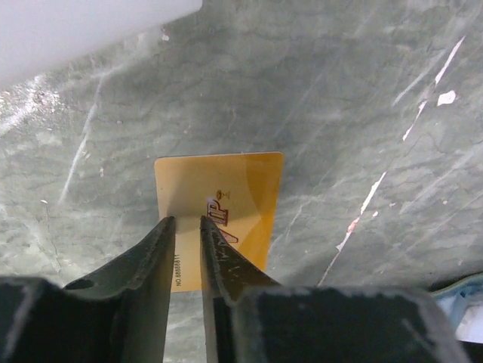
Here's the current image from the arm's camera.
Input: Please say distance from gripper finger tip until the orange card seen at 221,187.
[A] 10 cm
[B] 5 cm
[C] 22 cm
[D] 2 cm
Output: [D] 2 cm
